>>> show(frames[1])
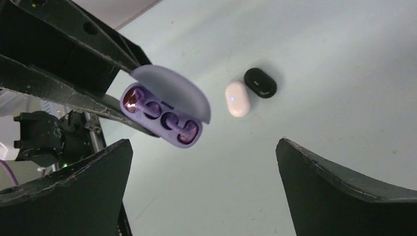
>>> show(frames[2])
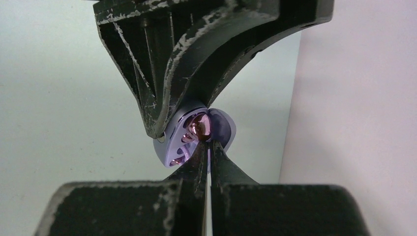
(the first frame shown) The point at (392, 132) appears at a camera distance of 37.8 cm.
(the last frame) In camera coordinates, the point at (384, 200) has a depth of 44.6 cm.
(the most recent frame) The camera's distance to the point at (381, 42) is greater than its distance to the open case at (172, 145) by 31.8 cm.
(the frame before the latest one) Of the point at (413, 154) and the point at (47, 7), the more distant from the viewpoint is the point at (413, 154).
